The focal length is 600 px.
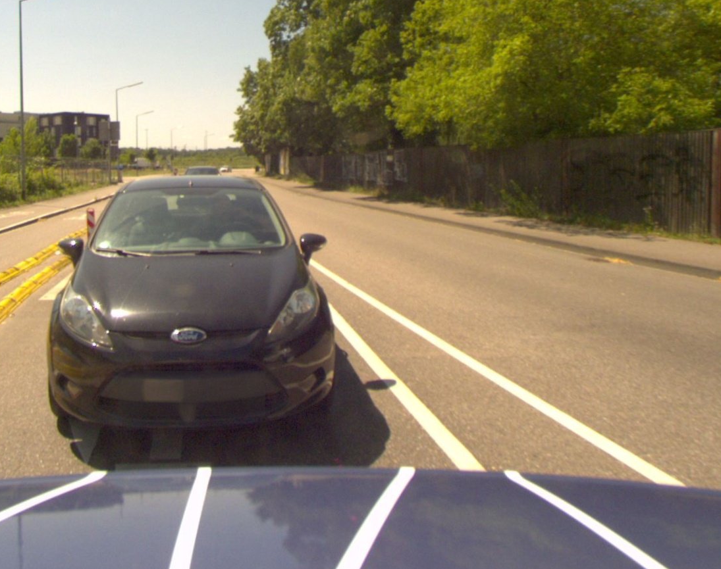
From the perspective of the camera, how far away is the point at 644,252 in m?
12.3

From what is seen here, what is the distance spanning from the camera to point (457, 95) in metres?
14.7

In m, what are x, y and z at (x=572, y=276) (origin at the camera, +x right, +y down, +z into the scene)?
(3.03, -0.22, 10.38)

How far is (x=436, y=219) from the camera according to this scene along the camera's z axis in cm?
1795

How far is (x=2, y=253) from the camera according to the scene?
10.6 m

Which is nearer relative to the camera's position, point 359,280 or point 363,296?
point 363,296

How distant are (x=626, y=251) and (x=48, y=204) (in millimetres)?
20654

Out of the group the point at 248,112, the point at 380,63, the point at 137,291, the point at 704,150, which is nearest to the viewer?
the point at 137,291

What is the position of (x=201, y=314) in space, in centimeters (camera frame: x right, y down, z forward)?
(-86, 17, 317)

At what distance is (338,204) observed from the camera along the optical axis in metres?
24.4

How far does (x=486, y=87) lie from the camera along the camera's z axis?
46.5 feet

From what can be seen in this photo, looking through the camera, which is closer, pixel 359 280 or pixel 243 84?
pixel 359 280

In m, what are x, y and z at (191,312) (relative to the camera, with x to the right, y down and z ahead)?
(-0.91, 0.16, 3.15)

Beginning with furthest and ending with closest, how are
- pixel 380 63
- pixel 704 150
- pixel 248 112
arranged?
1. pixel 248 112
2. pixel 380 63
3. pixel 704 150

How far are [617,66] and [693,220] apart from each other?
4.13 m

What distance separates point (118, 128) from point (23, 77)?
867 inches

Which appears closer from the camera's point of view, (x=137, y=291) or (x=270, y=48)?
(x=137, y=291)

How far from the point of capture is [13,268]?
9.01 m

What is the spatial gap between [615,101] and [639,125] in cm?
73

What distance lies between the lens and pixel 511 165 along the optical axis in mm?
18474

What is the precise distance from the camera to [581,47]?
14845mm

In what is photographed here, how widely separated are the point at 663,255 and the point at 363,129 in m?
18.4

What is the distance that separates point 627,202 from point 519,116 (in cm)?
305
